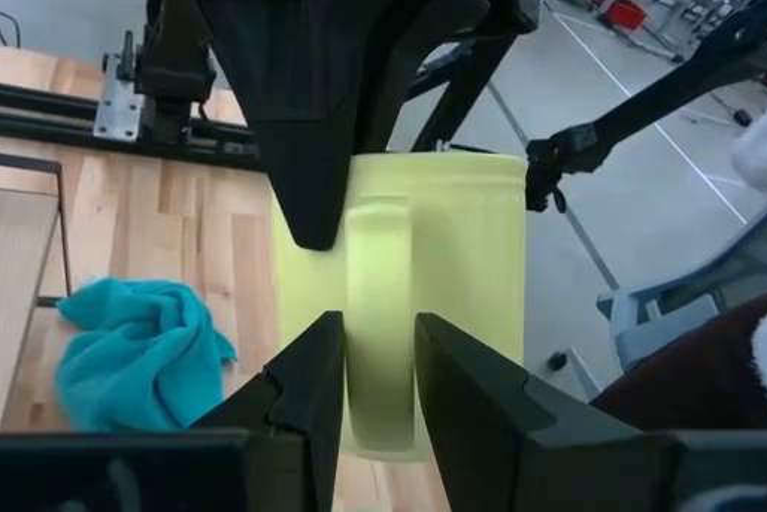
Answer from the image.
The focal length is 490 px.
Is the teal cloth seen at (139, 375) still farther away than 40 cm along the line the tool tip is pointing?
nope
Estimate the straight-line distance from the gripper tips to the yellow mug seen at (427, 253). Roughly is fine. Tell me briefly.
Close to 3 cm.
For alignment with the teal cloth seen at (139, 375), how should the TCP move sideways and vertically in the tool frame? Roughly is fine. Answer in a sentence.
Shift 17 cm left and 17 cm down.
Fingertips to the handle seen at (378, 317), what's the distance? Roughly is fine. Tell me briefly.
About 1 cm.
